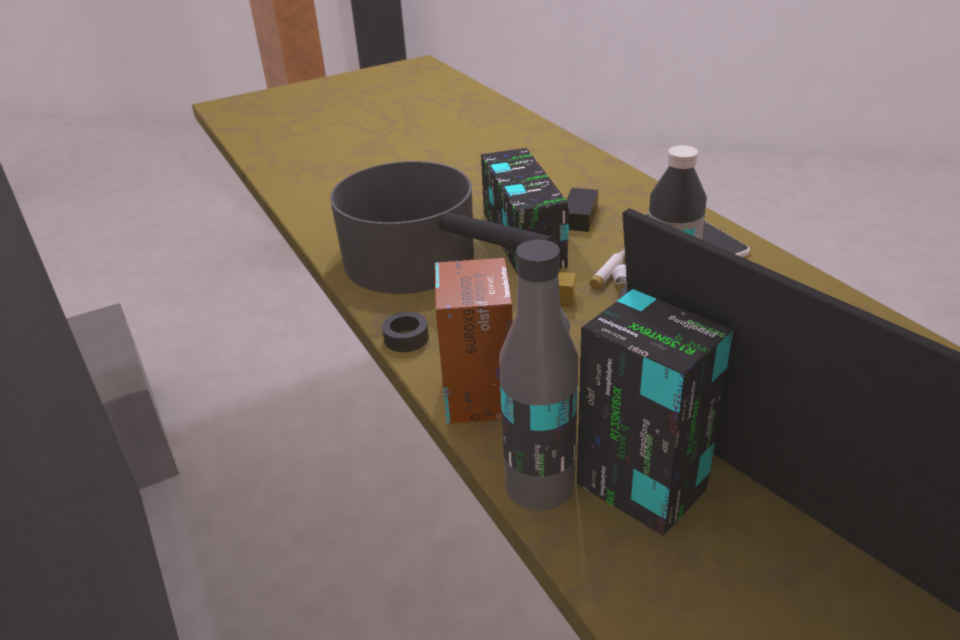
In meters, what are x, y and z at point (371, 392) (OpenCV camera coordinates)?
(-0.300, 0.201, 2.205)

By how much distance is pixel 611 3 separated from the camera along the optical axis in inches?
125.81

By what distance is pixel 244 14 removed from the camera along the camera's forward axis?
11.878 feet

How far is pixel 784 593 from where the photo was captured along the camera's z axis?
0.58 meters

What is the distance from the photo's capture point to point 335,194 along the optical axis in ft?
3.17

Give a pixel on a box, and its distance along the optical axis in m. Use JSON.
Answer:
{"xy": [649, 407], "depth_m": 0.575}

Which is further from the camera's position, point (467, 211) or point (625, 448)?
point (467, 211)

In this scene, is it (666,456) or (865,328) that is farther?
(666,456)

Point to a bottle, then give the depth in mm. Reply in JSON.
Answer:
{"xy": [539, 386], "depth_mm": 584}

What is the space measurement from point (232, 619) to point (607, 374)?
133.2cm

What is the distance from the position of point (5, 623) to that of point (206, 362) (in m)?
1.92

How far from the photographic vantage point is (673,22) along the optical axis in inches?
125.09

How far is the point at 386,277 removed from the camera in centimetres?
93.1

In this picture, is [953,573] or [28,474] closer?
[953,573]

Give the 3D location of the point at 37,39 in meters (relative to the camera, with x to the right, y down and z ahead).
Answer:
(-2.208, -1.400, 3.975)

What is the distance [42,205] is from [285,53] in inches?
61.66

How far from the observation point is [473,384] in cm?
72.6

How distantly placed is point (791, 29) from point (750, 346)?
9.596 ft

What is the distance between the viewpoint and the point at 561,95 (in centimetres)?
346.2
